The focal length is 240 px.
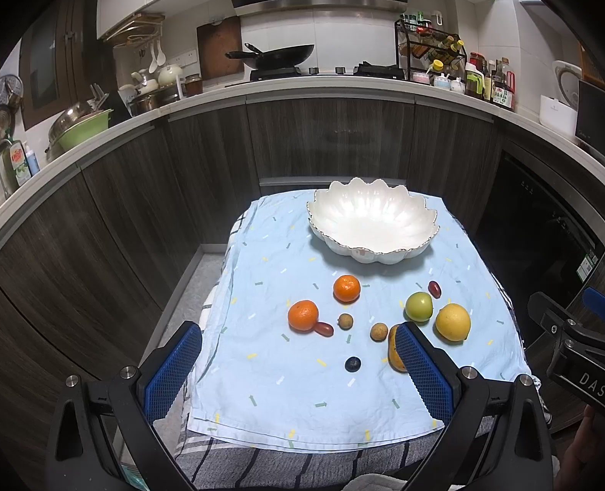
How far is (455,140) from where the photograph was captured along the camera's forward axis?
676mm

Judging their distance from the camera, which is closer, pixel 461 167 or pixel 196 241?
pixel 461 167

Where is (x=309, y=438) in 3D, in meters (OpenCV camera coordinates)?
(0.010, 0.229, 0.211)

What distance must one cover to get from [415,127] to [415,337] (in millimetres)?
826

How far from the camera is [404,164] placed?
2.566 ft

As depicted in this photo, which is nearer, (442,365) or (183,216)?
(442,365)

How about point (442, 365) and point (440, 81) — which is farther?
point (440, 81)

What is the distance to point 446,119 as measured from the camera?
0.637 m

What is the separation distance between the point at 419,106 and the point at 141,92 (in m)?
1.404

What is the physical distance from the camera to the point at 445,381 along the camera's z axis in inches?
2.40

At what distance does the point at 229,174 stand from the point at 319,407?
0.867m

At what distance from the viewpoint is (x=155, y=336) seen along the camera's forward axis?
760mm

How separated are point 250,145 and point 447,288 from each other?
77.2cm

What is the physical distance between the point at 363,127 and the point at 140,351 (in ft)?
3.710

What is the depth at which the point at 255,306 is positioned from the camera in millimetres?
373

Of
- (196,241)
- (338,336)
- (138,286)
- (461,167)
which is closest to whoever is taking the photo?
(338,336)

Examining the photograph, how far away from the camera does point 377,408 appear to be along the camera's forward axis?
0.234 metres

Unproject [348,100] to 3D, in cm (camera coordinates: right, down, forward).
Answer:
(15.1, -48.0, 66.4)

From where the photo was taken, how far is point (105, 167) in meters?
0.504

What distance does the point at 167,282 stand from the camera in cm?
86.7

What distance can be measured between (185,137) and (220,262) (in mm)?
639

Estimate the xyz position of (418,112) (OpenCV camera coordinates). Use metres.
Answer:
(0.398, -0.462, 0.645)

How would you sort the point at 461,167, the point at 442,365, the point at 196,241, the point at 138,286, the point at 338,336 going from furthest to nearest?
the point at 196,241
the point at 461,167
the point at 138,286
the point at 338,336
the point at 442,365
